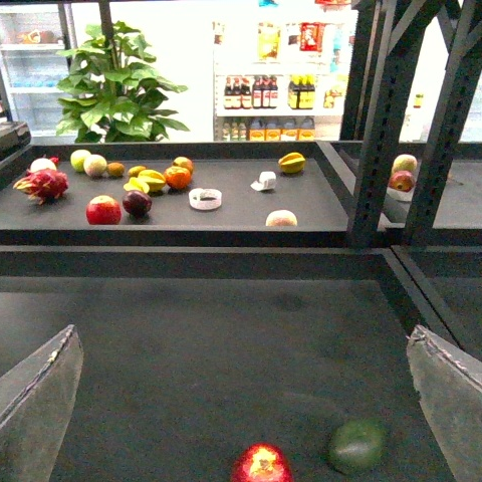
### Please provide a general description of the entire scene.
Two gripper fingers frame a dark surface, on which a shiny red round object and a dark green rounded object rest near the bottom of the view. Beyond it, another dark surface holds assorted fruit and a few white items. In the background are a leafy green plant and lit shelves stocked with bottles and other goods.

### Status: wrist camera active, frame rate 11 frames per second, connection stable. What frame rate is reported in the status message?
11 frames per second.

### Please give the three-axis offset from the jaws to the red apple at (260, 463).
right: 56 mm / down: 372 mm / forward: 193 mm

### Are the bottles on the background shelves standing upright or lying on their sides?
Standing upright.

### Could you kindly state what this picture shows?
The picture shows a gripper's view of dark surfaces with scattered fruit, with a leafy plant and stocked shelves in the background.

